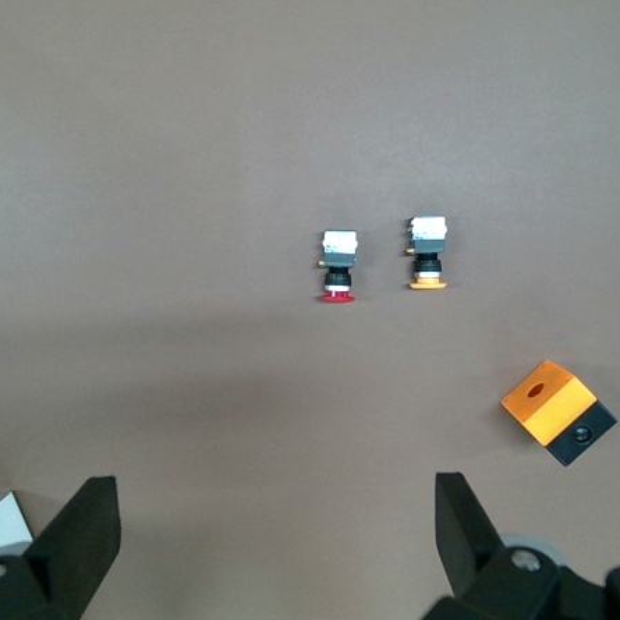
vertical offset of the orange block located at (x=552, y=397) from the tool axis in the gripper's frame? Move 3.6 in down.
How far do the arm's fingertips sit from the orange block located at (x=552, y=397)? My estimate: 17.7 in.
